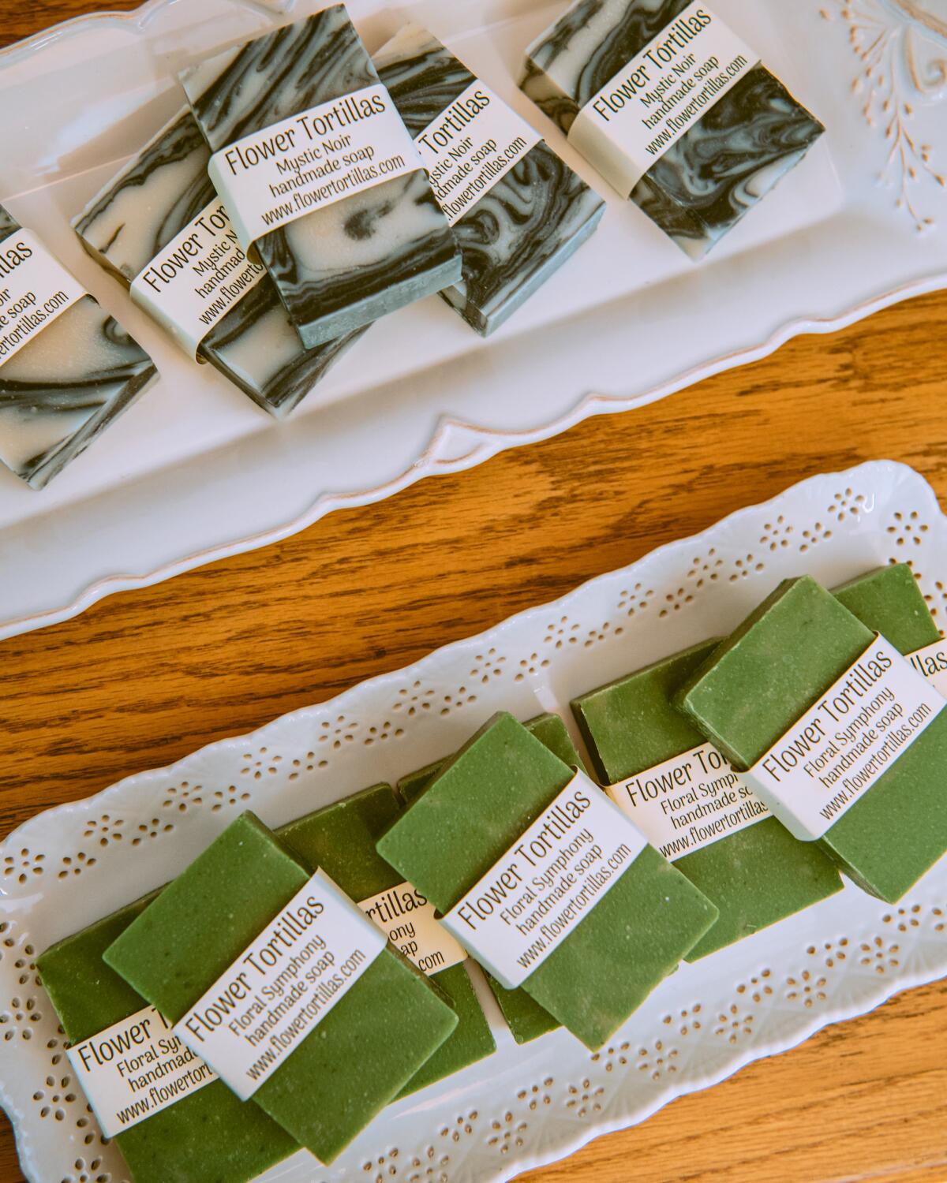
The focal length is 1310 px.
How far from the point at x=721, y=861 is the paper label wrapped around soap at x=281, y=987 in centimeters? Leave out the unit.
13.4
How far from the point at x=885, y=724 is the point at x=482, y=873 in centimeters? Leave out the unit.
12.6
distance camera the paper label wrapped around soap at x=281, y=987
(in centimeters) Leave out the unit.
36.3
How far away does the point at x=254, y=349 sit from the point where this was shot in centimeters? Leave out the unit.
37.3
